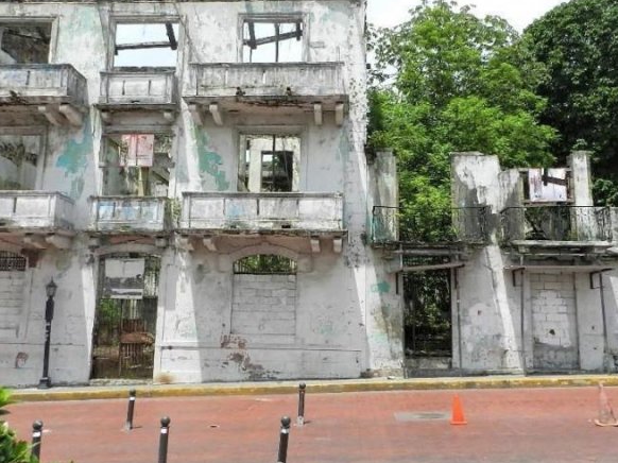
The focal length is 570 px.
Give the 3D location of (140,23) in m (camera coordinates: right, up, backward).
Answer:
(-5.85, 7.22, -19.54)

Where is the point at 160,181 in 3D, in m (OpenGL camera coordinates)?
(-6.05, 2.07, -23.20)

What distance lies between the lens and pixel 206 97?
17.8m

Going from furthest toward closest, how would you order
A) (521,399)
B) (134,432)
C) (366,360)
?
(366,360) → (521,399) → (134,432)

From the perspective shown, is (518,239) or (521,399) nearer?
(521,399)

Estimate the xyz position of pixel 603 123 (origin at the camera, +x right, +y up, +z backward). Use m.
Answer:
(14.16, 5.19, -27.31)

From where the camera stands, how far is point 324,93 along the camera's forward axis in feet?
57.9

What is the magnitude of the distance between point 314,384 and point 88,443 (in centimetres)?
688

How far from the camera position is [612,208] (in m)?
18.7

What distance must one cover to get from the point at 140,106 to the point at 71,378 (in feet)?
29.0

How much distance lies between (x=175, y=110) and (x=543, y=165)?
50.5 feet

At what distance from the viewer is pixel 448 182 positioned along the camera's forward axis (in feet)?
74.0

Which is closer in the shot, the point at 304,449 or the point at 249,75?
the point at 304,449

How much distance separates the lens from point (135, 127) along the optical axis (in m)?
19.0

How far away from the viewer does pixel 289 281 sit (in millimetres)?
18132

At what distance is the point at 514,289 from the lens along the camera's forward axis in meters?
18.2

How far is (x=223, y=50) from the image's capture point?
62.7 feet

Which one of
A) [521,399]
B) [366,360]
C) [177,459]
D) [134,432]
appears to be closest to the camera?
[177,459]

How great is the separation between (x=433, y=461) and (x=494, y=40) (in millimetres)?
23116

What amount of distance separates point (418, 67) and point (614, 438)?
19.7 metres

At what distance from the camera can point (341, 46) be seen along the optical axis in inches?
746

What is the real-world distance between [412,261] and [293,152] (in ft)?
18.5

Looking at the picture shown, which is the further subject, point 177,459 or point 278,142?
point 278,142
